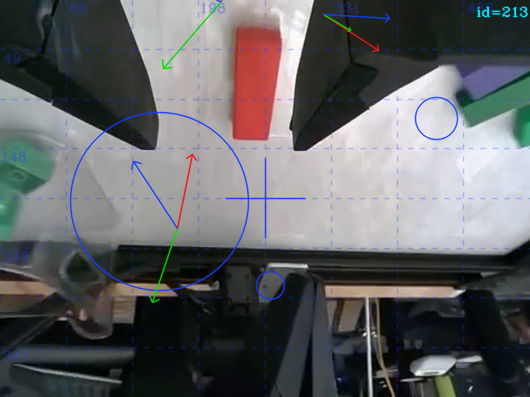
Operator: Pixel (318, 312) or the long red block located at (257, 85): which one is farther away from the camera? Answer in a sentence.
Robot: The farther one is the long red block located at (257, 85).
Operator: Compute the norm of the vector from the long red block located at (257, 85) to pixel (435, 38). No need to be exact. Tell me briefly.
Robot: Best guess: 7 inches.
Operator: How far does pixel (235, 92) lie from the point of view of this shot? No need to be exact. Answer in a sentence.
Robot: Pixel (235, 92) sits about 9 inches away.
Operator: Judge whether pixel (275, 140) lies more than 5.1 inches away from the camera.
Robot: yes
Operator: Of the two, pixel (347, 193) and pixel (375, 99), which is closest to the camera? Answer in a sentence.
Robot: Pretty sure it's pixel (375, 99).
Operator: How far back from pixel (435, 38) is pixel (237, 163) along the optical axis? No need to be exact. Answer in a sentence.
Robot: My estimate is 10 inches.
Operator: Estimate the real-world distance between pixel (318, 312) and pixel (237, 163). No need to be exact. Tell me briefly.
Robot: Just about 7 inches.
